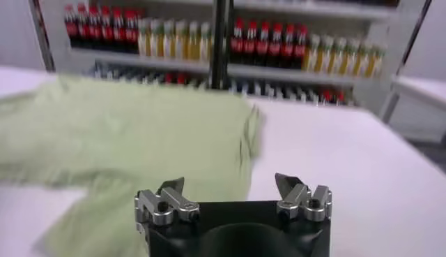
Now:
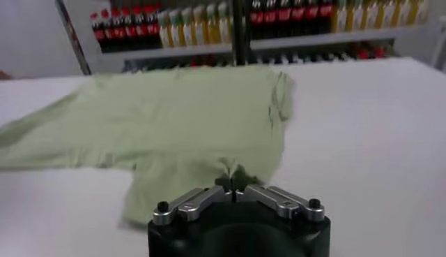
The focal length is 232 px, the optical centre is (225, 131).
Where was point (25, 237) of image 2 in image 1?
out of view
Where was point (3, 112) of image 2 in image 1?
out of view
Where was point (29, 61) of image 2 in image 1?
out of view
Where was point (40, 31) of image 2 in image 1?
out of view
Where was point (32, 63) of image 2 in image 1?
out of view
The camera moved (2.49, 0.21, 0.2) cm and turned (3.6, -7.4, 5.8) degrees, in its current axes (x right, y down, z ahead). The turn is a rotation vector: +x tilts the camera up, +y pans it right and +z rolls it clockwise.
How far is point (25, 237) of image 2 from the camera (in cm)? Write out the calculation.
Match in image 1: out of view, so can't triangulate
Depth by eye ~ 27.0 cm
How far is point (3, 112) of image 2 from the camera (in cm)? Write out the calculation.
Match in image 1: out of view, so can't triangulate
Depth by eye ~ 58.3 cm
